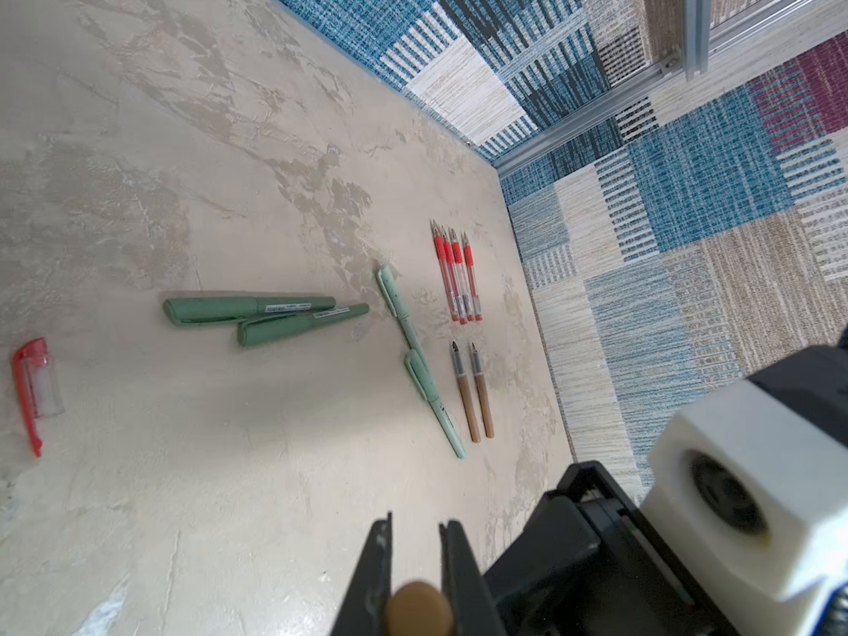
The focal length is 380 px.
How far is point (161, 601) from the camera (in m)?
0.20
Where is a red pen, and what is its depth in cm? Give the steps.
Pixel: (441, 254)
Edge pixels: (434, 221), (457, 320)
Size in the image = sqrt((457 - 434)**2 + (320 - 221)**2) = 102 px
Physical size ~ 14.0 cm
Depth = focal length * physical size / size in the image = 380 * 14.0 / 102 = 52.2 cm
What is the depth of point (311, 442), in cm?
29.6
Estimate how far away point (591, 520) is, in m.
0.14
